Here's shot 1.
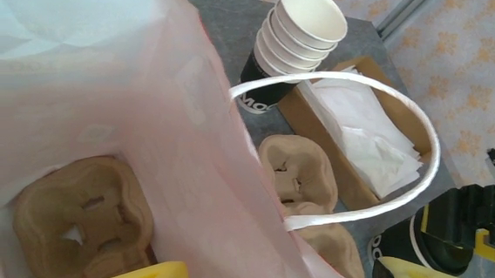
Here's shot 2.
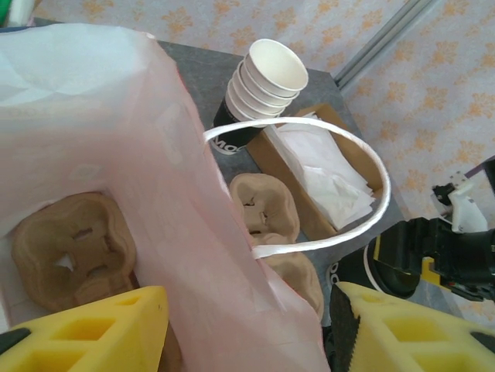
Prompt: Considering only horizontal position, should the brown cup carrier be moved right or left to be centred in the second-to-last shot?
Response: right

